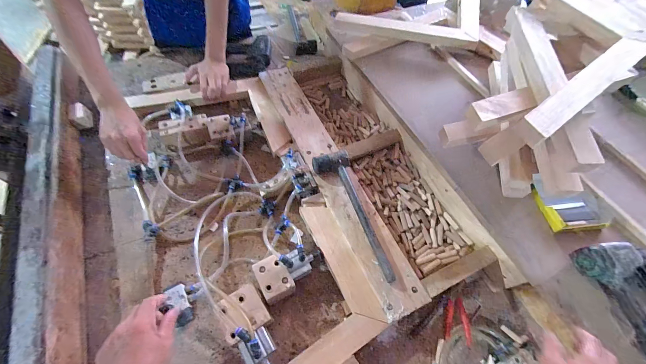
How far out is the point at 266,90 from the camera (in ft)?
2.726

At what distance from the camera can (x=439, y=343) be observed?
56.1 cm

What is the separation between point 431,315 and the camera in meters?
0.585

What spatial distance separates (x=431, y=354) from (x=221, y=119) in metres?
0.739

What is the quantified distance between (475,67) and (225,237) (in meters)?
0.904

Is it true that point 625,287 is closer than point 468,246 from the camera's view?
Yes

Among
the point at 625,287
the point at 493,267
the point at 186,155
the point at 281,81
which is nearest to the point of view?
the point at 625,287

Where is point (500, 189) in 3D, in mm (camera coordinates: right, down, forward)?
(407, 17, 624)

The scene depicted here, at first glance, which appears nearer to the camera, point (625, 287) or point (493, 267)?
point (625, 287)

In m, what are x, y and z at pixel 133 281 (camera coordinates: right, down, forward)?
(-0.398, 0.208, 0.570)

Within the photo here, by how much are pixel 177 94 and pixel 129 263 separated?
0.481m

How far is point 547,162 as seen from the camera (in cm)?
50.4

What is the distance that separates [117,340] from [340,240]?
16.23 inches

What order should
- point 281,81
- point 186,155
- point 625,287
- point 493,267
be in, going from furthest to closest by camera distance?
point 281,81 → point 186,155 → point 493,267 → point 625,287

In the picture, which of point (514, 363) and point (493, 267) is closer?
point (514, 363)

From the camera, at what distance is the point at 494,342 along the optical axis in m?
0.570

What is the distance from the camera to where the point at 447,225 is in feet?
2.210

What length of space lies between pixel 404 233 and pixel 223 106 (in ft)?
2.089

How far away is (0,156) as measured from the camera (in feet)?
2.267

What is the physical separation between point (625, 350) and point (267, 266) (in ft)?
2.162

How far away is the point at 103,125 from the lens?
22.75 inches

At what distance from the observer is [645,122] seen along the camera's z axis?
2.523 ft

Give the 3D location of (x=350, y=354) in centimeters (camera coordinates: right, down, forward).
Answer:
(5.0, 31.1, 49.0)
